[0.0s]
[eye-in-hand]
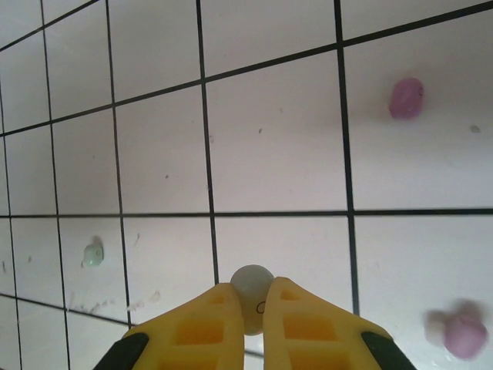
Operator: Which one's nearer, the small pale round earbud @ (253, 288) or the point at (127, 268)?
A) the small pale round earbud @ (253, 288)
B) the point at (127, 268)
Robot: A
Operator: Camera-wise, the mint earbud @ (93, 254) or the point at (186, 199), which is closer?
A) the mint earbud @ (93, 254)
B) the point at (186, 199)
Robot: B
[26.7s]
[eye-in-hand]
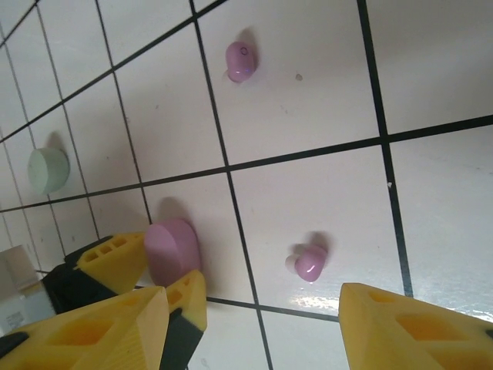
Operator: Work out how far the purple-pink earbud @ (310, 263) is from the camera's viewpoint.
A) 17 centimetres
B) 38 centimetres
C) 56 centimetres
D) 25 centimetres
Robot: A
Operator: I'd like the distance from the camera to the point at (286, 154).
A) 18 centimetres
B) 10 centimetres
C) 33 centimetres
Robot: A
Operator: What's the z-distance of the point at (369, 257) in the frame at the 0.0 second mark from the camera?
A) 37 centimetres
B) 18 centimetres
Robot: B
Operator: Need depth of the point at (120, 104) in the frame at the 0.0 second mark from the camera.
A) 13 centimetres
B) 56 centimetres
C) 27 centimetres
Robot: C
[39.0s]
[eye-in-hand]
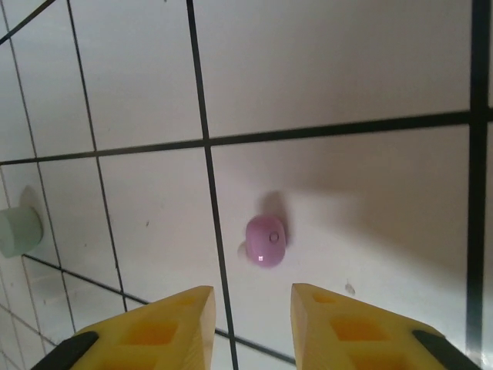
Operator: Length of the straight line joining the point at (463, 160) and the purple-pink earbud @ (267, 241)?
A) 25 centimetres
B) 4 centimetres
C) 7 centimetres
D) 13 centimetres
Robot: C
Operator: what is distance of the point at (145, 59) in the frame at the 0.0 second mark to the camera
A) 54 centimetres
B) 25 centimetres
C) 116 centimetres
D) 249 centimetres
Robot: B
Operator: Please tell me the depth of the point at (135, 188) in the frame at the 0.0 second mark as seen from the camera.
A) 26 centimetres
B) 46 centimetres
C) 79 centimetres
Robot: A
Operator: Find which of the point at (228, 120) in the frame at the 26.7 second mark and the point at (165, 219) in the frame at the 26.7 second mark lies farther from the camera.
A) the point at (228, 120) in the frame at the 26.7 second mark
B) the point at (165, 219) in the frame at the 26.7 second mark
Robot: B
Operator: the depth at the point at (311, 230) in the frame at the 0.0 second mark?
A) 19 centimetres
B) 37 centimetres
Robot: A
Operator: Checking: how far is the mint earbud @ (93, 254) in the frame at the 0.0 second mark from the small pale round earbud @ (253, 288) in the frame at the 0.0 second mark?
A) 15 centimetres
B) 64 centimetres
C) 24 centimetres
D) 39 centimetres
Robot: C
